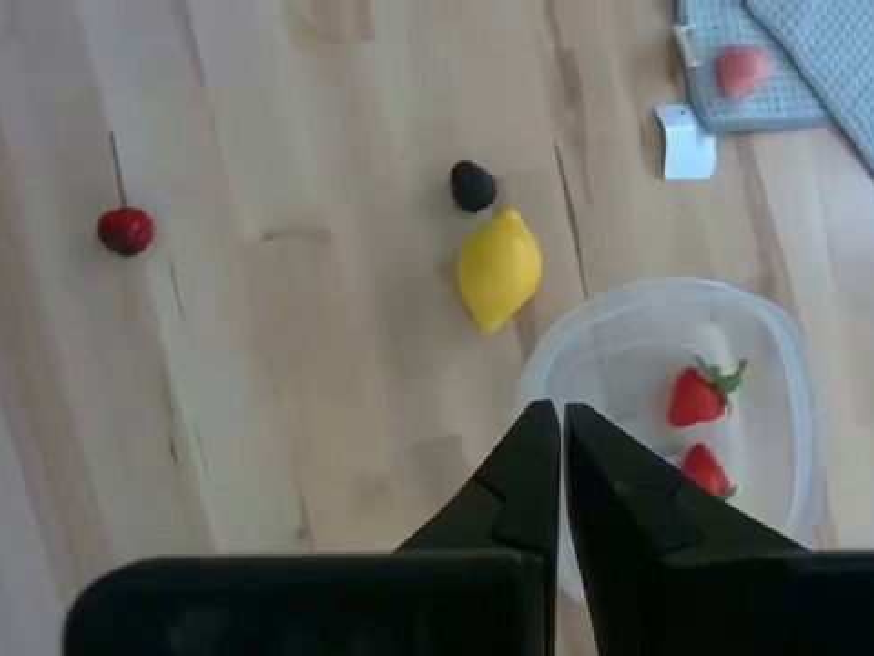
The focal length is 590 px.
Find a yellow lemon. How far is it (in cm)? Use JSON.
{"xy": [497, 266], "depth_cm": 29.6}
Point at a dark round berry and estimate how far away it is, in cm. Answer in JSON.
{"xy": [474, 183], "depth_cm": 32.2}
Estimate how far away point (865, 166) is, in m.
0.400
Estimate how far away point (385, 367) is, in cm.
32.0
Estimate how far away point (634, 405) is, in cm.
35.9
